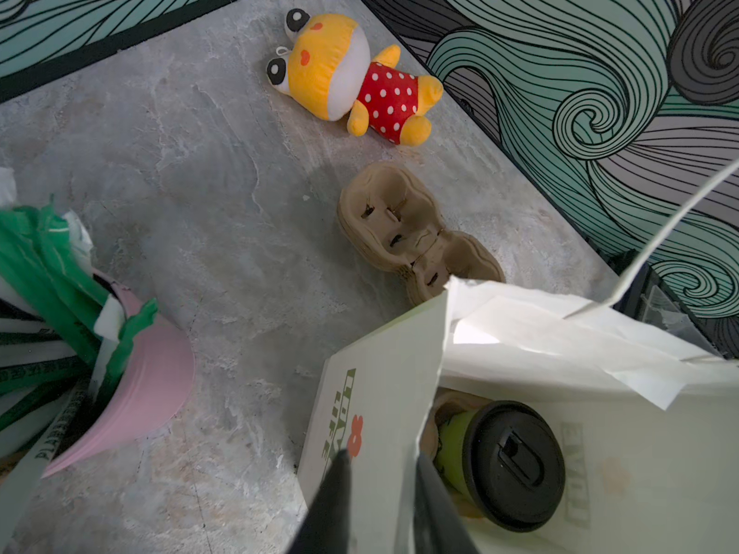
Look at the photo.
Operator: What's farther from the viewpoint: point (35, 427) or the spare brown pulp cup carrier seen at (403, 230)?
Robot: The spare brown pulp cup carrier seen at (403, 230).
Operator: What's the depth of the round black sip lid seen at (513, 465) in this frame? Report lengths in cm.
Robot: 23 cm.
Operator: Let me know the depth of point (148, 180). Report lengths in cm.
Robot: 34 cm.
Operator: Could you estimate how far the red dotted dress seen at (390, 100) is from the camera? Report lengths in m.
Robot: 0.40 m.
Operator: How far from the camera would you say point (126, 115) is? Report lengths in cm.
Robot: 35 cm.
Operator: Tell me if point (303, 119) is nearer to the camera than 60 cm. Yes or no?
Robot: Yes.
